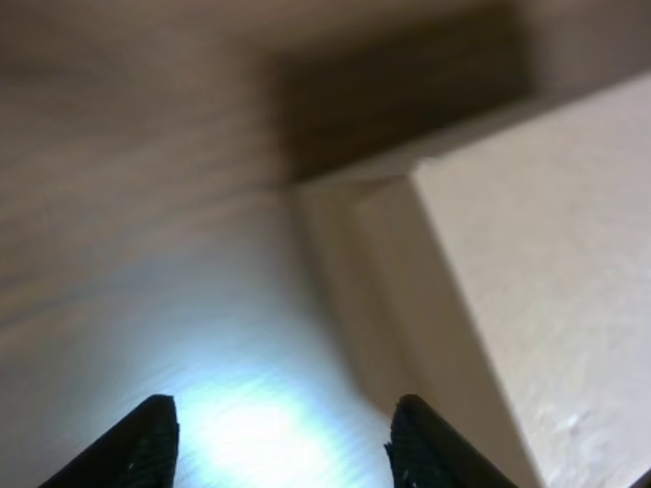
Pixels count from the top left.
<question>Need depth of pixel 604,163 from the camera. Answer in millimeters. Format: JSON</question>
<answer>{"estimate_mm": 209}</answer>
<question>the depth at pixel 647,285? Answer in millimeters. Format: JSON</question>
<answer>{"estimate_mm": 200}</answer>
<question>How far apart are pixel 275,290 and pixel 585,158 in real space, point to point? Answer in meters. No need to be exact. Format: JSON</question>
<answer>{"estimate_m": 0.15}</answer>
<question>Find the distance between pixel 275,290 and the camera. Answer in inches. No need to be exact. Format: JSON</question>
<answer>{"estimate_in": 10}</answer>
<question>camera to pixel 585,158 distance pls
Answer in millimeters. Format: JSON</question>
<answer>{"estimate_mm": 204}</answer>
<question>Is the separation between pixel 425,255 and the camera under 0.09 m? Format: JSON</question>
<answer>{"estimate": false}</answer>
